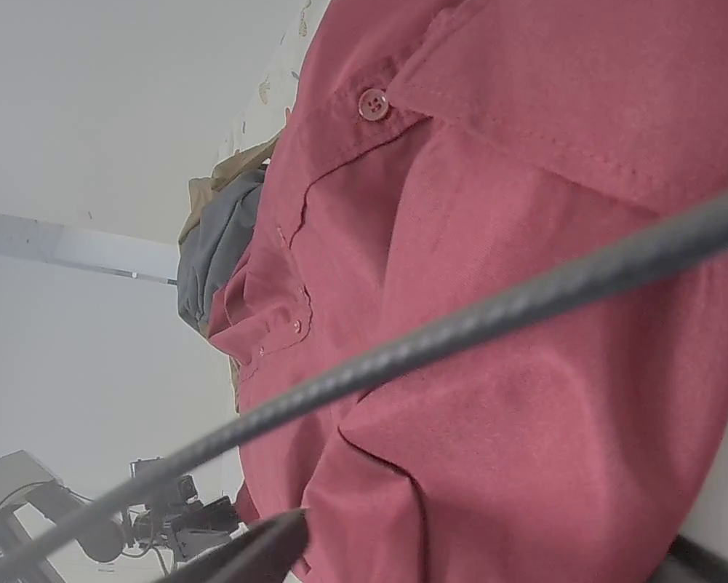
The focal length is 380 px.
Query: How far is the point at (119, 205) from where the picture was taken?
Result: Somewhere near 182.0 centimeters.
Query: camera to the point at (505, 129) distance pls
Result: About 8.0 centimeters.
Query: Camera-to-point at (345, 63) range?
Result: Somewhere near 14.2 centimeters.
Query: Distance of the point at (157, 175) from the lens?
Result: The camera is 160.6 centimeters from the point at (157, 175).
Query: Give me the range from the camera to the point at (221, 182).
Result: Somewhere near 60.8 centimeters.
